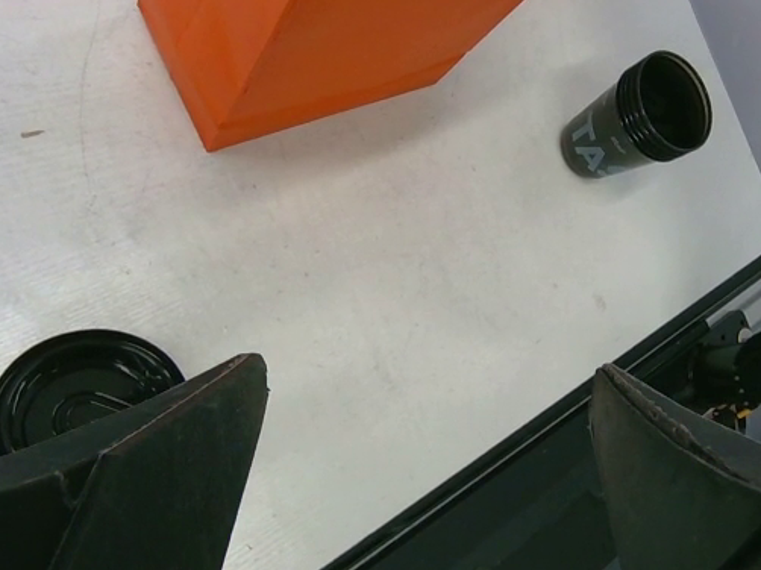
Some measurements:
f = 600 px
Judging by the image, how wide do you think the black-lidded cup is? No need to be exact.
approximately 7 cm
